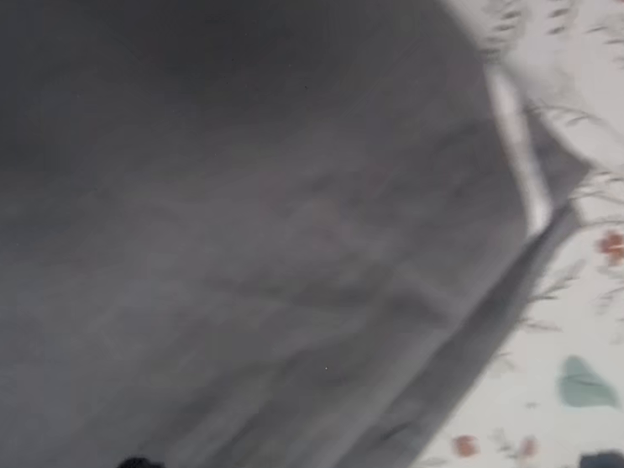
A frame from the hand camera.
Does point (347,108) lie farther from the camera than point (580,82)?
no

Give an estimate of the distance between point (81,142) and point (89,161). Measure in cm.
0.5

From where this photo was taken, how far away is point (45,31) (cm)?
15.8

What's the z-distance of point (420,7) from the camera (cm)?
17.7

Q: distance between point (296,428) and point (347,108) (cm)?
9.1

